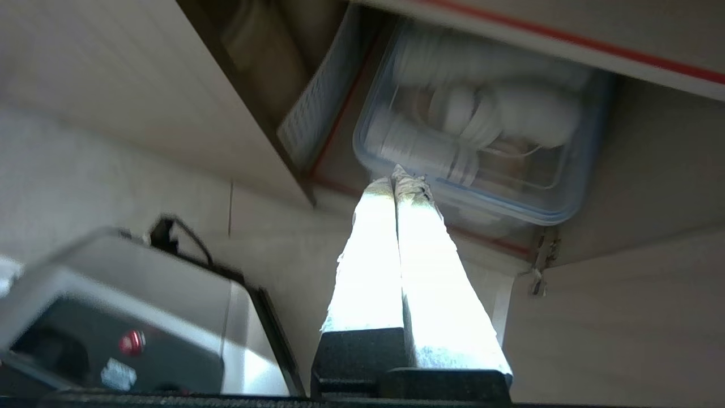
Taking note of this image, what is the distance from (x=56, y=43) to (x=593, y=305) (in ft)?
2.064

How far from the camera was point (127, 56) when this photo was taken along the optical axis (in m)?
0.339

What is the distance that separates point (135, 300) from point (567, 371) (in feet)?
1.821

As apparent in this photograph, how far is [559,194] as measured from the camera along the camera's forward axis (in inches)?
18.33

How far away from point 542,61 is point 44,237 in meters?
1.022

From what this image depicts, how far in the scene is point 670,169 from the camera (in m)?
0.344

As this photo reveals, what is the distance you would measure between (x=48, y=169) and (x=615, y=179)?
43.42 inches

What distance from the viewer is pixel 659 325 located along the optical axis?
301 millimetres

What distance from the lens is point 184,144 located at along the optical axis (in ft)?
1.933

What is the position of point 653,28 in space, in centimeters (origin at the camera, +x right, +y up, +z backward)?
(23.3, 14.2, -29.3)

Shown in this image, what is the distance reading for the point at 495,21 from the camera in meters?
0.302

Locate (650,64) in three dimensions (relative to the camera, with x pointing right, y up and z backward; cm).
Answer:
(22.3, 10.9, -28.4)

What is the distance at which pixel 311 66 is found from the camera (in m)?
0.590

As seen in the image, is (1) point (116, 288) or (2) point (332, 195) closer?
(1) point (116, 288)

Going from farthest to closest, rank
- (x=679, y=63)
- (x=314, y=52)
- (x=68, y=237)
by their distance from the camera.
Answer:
(x=68, y=237) > (x=314, y=52) > (x=679, y=63)

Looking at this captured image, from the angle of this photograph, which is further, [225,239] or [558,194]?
[225,239]

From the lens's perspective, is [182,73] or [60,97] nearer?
[182,73]

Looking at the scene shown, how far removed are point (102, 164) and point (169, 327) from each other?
0.548 metres

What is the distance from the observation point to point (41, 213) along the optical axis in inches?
31.68

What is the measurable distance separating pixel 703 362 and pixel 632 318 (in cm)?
7.9

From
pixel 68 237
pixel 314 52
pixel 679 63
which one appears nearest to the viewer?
pixel 679 63

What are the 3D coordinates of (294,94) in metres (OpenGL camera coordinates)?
(-0.105, 0.164, -0.550)

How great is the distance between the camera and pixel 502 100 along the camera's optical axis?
503mm
